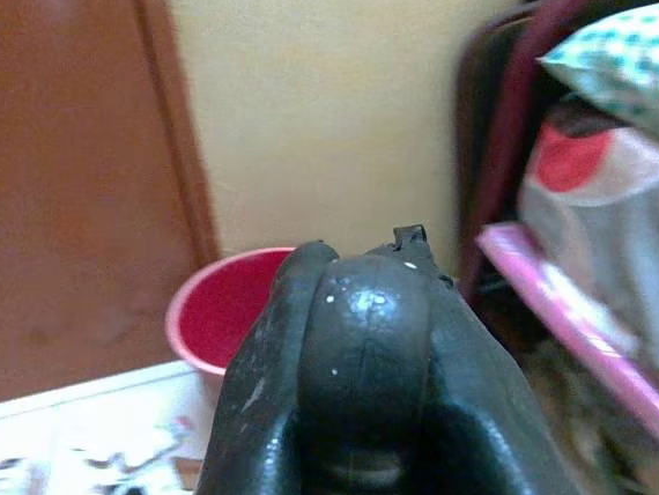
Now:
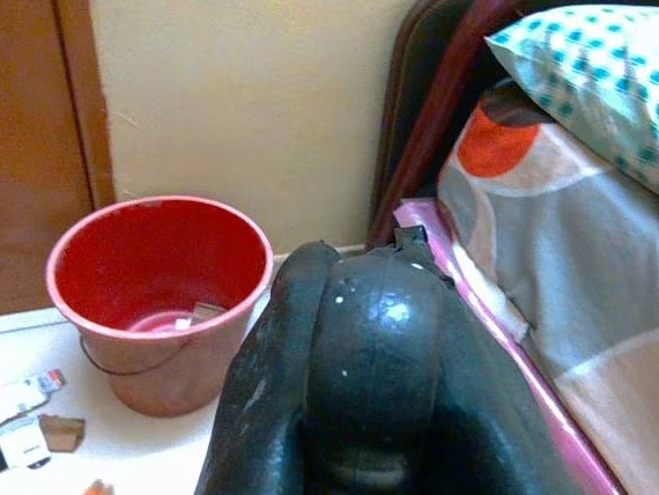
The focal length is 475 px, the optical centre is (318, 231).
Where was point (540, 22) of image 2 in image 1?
[594, 33]
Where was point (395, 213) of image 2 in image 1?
[478, 239]
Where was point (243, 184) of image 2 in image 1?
[331, 231]
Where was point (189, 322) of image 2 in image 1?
hidden
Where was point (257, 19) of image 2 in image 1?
[324, 82]
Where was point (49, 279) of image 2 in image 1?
[170, 329]
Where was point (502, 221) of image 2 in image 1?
[589, 232]
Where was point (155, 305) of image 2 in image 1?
hidden
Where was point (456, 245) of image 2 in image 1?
[548, 264]
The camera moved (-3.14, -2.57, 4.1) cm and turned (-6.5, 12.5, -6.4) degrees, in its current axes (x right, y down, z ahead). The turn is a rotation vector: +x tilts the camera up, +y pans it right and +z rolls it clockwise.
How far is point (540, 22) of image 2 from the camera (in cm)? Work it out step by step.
In image 1: (594, 33)
Lens distortion: small
Without the rotation = (594, 33) rotated by (6.5, -12.5, 6.4) degrees = (500, 16)
Parallax in x = 500 - 540 = -40 px
Pixels from centre = 500 - 318 = 182 px
Depth = (focal length * move right - pixels from centre * move ahead) / parallax = (475 * (-3.14) - 182 * 4.1) / (-40) = (-1491.5 - 746.2) / (-40) = -2237.7 / (-40) = 55.9 cm
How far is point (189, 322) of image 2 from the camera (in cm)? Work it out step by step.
In image 1: hidden, so can't triangulate
Depth by eye ~ 88.9 cm
